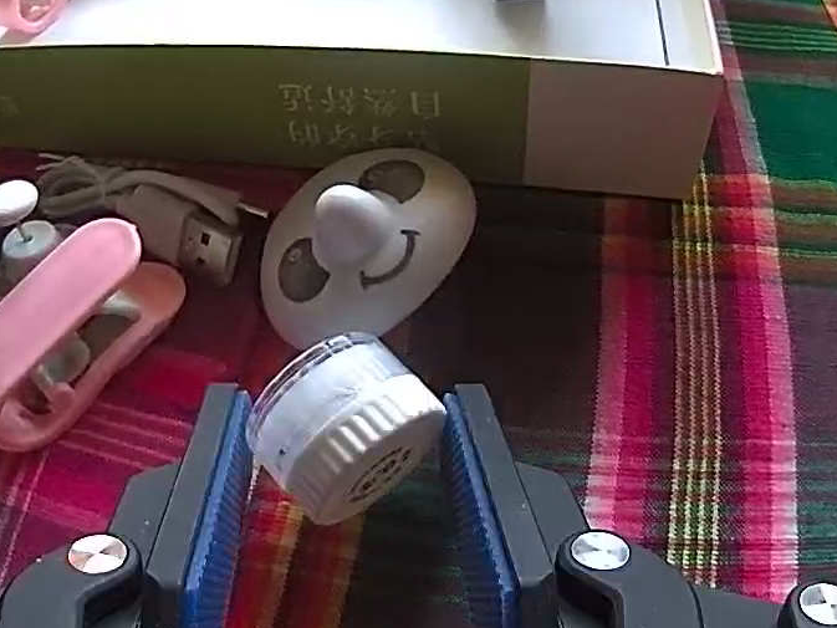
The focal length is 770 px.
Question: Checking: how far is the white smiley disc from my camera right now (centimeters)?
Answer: approximately 13.1 cm

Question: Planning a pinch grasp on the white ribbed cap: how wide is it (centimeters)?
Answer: approximately 2.6 cm

